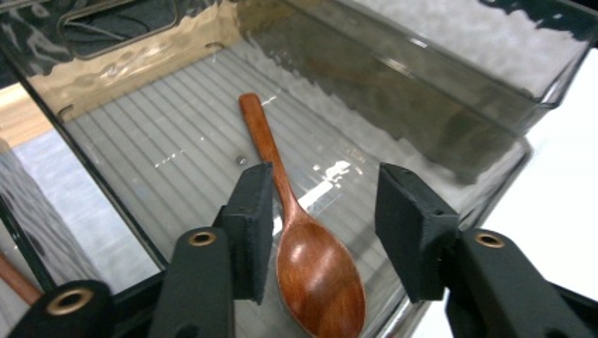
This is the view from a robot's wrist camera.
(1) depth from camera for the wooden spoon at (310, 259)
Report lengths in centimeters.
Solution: 16.5
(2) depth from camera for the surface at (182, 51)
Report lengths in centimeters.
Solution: 26.7
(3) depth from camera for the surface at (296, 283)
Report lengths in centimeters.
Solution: 16.0
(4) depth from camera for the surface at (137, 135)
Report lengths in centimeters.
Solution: 22.1
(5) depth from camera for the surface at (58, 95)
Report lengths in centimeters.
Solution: 21.7
